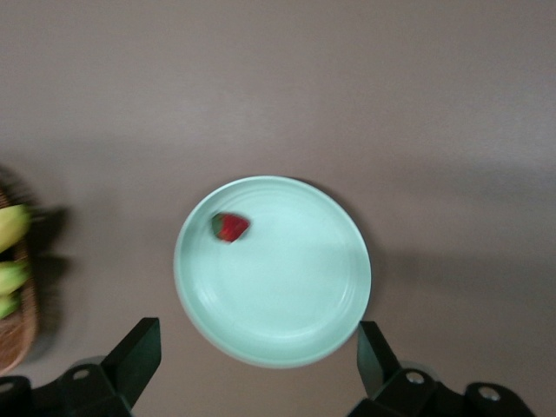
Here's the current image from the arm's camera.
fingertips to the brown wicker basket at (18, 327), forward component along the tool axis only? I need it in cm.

about 25.7 cm

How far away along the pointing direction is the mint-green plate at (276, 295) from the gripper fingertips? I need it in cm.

about 19.2 cm

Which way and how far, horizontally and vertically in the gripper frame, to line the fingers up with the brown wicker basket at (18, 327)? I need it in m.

0.328 m left and 0.110 m down

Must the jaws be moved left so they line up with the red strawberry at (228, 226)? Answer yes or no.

yes

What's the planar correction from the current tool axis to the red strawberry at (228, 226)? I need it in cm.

4.1 cm left and 3.4 cm up

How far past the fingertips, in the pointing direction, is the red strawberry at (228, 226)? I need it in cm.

about 16.9 cm

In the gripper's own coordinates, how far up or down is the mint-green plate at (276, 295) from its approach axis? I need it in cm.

4.4 cm down

